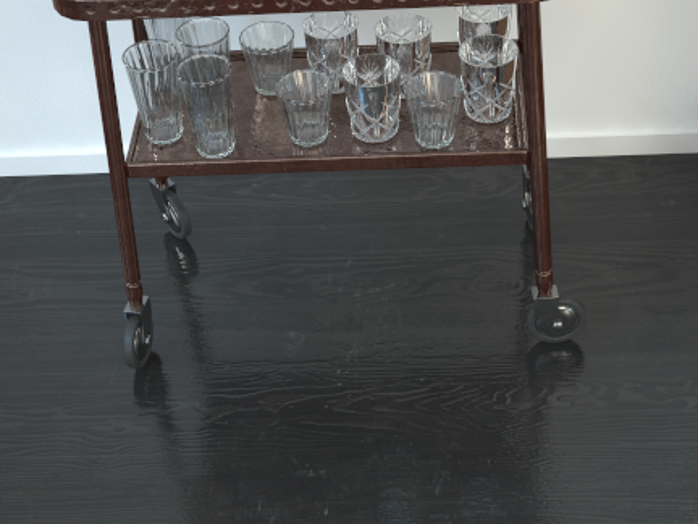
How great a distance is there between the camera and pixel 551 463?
2298mm

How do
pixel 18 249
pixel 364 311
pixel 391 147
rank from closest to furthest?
pixel 391 147
pixel 364 311
pixel 18 249

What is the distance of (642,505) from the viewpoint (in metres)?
2.22

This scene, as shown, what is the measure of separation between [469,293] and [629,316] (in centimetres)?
29

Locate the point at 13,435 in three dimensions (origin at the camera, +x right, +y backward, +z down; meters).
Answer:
(-0.57, -2.43, 0.29)

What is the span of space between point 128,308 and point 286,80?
0.50 m

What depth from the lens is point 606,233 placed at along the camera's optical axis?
8.90 ft

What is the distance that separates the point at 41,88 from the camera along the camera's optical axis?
9.32 ft

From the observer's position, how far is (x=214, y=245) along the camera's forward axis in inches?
109

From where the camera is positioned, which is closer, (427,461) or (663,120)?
(427,461)

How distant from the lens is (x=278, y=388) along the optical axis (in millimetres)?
2466

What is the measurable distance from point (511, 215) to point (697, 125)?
426mm

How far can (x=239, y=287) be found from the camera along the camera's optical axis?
2670 millimetres

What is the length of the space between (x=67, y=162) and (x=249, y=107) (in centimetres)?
69

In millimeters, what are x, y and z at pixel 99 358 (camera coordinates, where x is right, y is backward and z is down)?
(-445, -2554, 172)

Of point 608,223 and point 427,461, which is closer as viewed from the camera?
point 427,461

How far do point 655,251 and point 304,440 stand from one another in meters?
0.77

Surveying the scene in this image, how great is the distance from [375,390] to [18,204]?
2.99 feet

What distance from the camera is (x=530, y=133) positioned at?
87.3 inches

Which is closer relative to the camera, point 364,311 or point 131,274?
point 131,274

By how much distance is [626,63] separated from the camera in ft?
9.05

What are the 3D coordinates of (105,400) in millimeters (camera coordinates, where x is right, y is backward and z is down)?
(-420, -2474, 239)

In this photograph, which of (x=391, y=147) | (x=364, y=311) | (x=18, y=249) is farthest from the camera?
(x=18, y=249)
